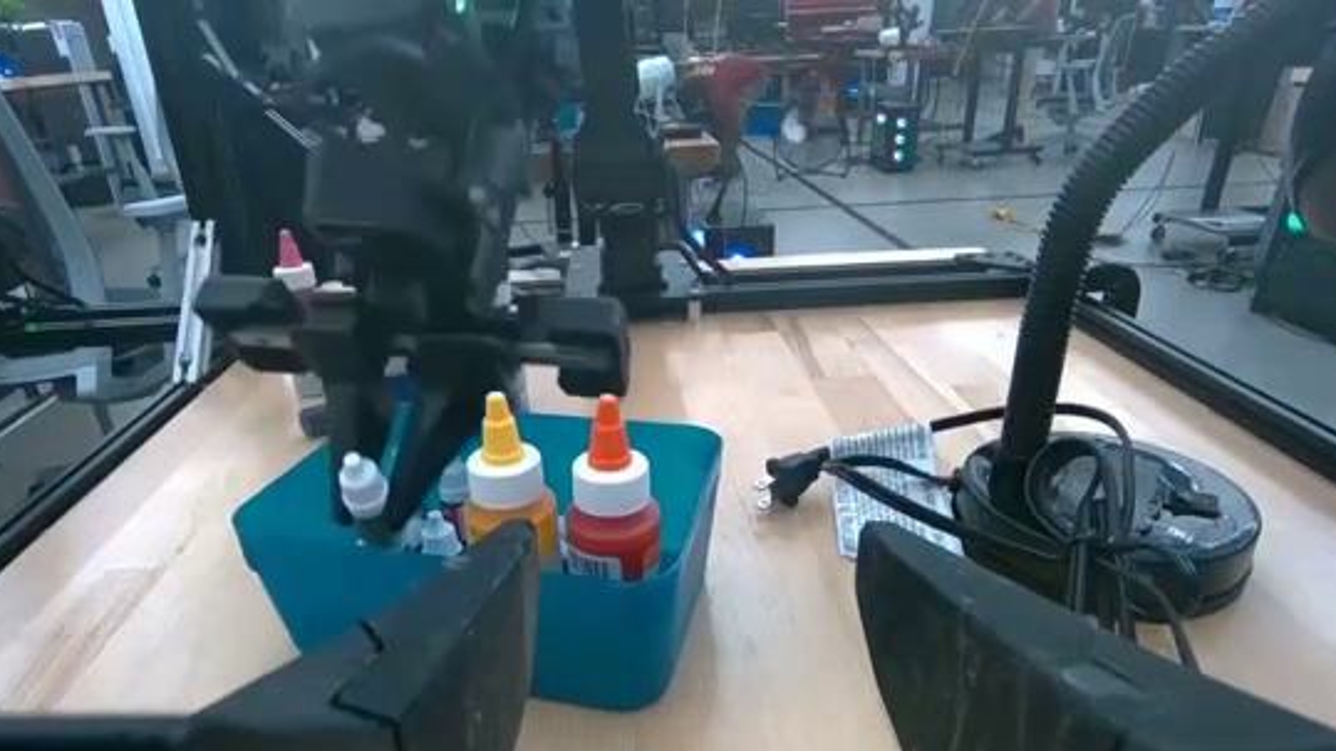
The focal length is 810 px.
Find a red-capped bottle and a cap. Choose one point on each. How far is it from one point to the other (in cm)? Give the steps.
Red-capped bottle: at (610, 519), depth ≈ 27.1 cm
Cap: at (363, 484), depth ≈ 29.6 cm
Difference across the image ≈ 9.2 cm
Depth difference = 29.6 - 27.1 = 2.5 cm
Straight-line distance = √(difference across the image² + depth difference²) = √(9.2² + 2.5²) = 9.5 cm
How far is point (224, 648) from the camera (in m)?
0.351
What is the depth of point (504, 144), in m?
0.336
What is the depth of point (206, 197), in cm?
68.6
